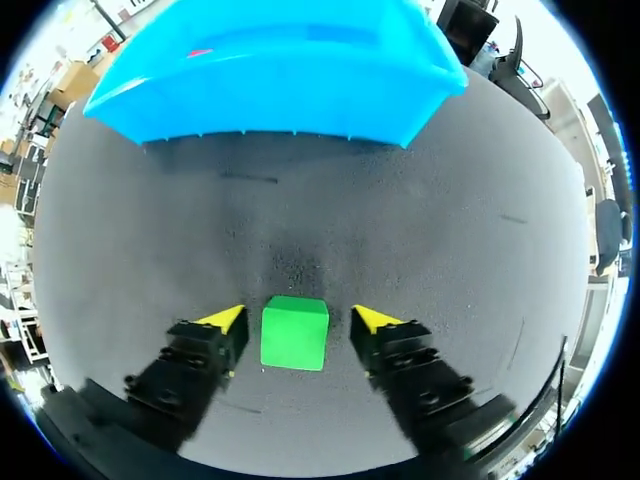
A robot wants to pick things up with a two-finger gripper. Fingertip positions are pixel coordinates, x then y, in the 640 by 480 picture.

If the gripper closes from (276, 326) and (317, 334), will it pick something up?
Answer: No

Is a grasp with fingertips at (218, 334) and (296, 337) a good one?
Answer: No

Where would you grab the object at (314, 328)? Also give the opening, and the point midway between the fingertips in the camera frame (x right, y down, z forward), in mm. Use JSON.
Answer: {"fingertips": [[251, 321], [345, 326]], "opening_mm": 50, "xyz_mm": [-5, 48, 103]}

